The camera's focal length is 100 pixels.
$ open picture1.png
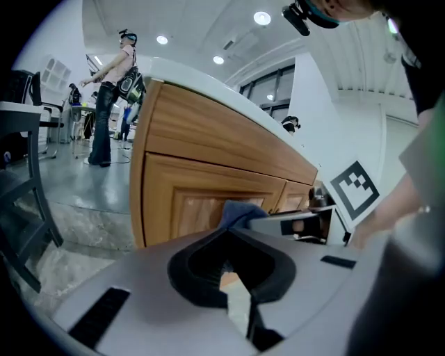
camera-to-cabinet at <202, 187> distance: 5 inches
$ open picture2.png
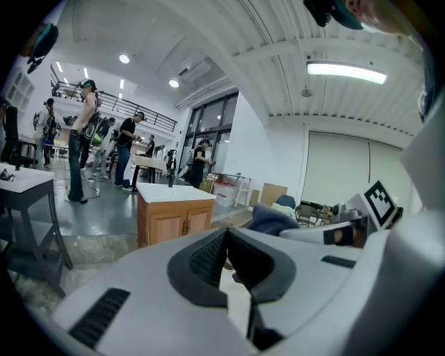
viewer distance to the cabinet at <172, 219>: 26 inches
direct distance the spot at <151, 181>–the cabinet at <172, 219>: 79 inches
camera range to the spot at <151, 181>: 85 inches
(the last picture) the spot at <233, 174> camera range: 129 inches
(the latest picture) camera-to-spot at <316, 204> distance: 80 inches
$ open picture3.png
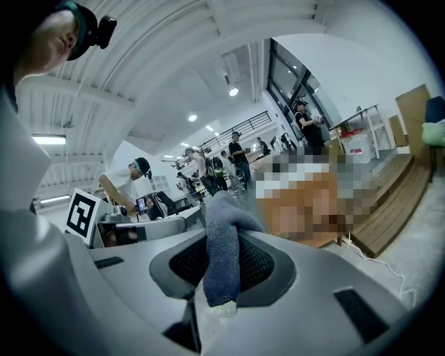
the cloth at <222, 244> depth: 3 inches
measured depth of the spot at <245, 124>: 246 inches
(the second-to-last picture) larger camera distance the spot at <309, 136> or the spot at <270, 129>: The spot at <270, 129>
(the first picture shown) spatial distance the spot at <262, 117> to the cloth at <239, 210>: 6 inches
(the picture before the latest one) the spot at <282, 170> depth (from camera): 98 inches
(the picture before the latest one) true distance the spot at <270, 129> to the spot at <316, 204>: 93 inches
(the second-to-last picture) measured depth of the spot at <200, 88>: 172 inches
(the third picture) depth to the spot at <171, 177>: 184 inches
